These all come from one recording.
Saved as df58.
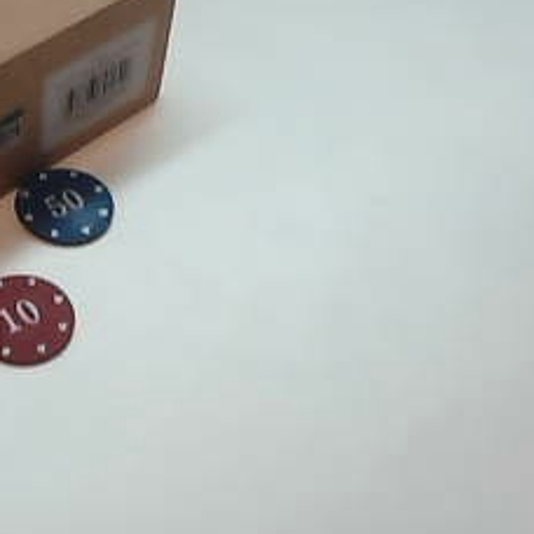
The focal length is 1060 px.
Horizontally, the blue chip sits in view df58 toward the left.
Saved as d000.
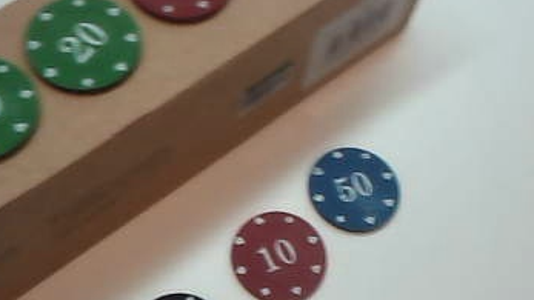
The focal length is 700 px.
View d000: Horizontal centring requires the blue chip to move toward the left.
